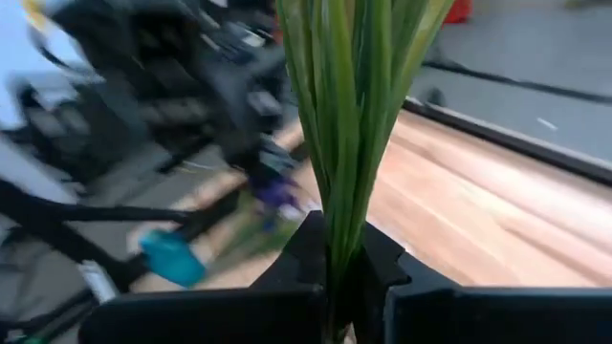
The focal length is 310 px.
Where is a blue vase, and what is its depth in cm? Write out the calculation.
Position in the image: (173, 262)
Edge pixels: (150, 231), (190, 286)
Size in pixels = √((190 - 150)² + (286 - 231)²) = 68 px
Actual size ≈ 13.1 cm
Depth = focal length · actual size / size in pixels = 310 · 13.1 / 68 = 59.7 cm
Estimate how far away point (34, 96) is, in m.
0.207
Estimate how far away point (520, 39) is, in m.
2.297
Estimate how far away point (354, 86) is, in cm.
7.0
